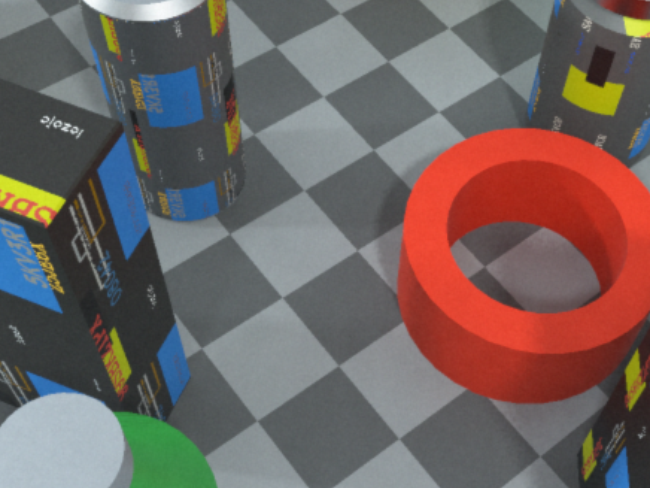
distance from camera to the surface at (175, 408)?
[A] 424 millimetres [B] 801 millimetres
A

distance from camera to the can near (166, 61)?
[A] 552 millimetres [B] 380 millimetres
B

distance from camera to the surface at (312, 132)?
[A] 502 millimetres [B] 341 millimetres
A

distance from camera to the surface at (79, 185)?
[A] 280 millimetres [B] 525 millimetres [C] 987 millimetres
A

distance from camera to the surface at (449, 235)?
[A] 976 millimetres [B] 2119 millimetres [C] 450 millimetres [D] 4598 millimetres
C

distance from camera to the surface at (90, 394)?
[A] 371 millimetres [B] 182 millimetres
A

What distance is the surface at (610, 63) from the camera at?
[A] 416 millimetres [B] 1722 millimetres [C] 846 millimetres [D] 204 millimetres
A

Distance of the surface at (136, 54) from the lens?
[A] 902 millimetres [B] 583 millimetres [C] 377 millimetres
C

